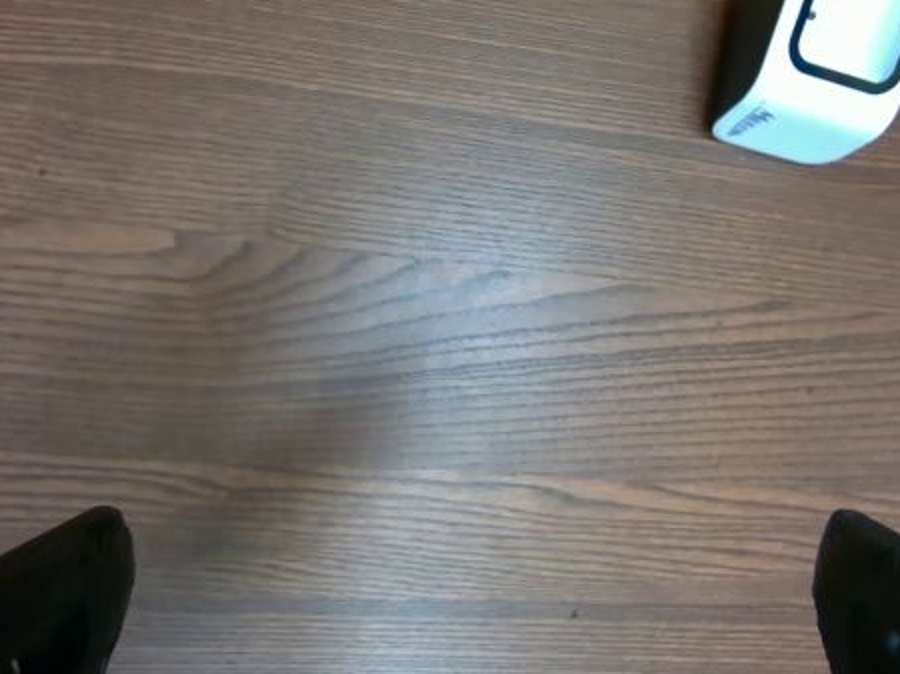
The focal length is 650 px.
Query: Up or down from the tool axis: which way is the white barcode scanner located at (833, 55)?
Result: Up
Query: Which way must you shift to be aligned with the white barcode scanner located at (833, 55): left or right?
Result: right
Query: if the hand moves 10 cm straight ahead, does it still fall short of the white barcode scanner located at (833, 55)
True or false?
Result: True
